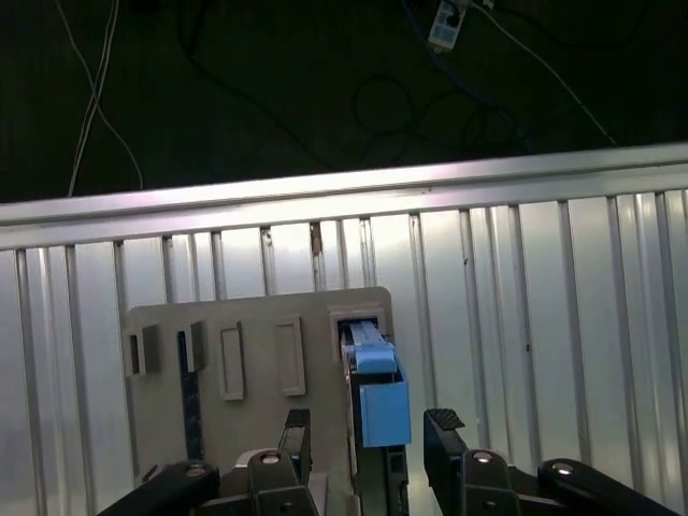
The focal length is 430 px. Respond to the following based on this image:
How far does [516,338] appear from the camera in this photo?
1.120 feet

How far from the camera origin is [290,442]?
12.7cm

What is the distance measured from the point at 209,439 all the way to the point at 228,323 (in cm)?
9.5

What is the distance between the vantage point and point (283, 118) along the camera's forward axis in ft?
3.868

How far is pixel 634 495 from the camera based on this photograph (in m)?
0.097

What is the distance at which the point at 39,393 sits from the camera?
0.341 meters

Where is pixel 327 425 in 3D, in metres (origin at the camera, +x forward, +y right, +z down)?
(0.331, -0.011, 0.126)

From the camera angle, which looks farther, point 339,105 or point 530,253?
point 339,105

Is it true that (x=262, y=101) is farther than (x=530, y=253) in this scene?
Yes

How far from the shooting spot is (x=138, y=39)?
1.186 meters

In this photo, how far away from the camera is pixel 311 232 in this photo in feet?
1.132

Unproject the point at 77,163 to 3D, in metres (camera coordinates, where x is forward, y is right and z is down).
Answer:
(1.184, -0.738, -0.277)

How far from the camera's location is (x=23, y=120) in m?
1.188

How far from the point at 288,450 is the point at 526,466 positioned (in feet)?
0.961

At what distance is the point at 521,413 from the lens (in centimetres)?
33.9

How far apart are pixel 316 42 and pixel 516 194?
3.362 ft

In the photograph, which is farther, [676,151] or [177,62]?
[177,62]

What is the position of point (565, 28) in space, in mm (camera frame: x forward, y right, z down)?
(1177, 627, -654)

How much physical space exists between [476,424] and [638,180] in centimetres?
23.5

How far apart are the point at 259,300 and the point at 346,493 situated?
0.542ft

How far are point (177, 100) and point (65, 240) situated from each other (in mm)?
973
